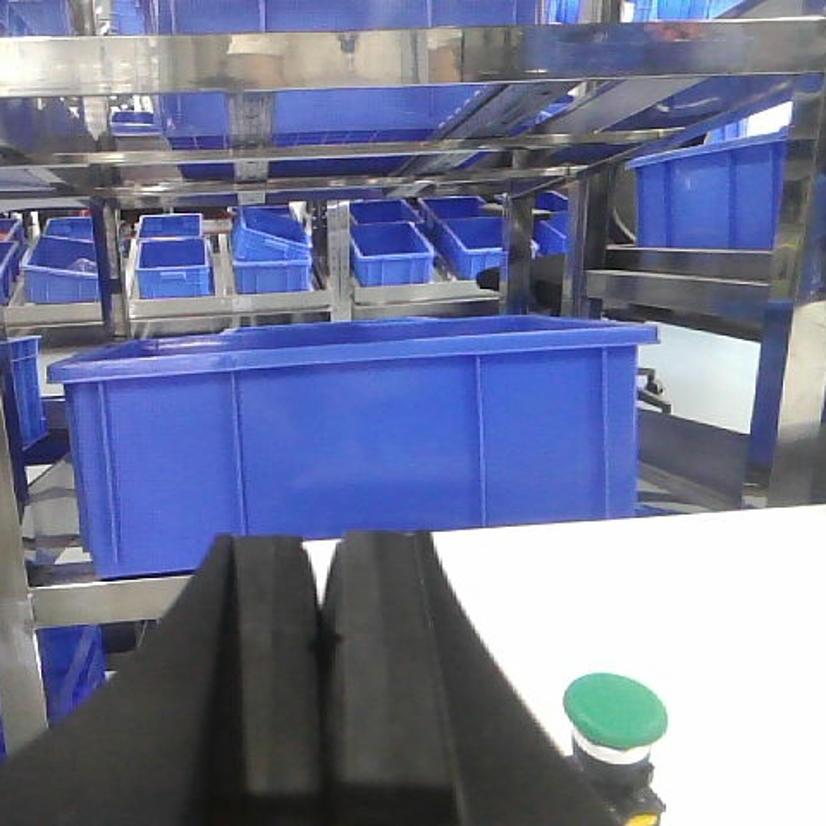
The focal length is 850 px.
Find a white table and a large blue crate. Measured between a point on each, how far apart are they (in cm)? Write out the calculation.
White table: pixel (720, 622), depth ≈ 48.7 cm
Large blue crate: pixel (350, 432), depth ≈ 65.3 cm
Gap across the image ≈ 22.6 cm
Depth gap = 65.3 - 48.7 = 16.6 cm
Total distance = sqrt(gap across the image^2 + depth gap^2) = sqrt(22.6^2 + 16.6^2) = 28.0 cm
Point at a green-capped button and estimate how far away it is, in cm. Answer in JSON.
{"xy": [615, 725], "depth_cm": 30.5}
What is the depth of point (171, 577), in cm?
66.1
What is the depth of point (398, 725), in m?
0.076
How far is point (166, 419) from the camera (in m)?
0.636
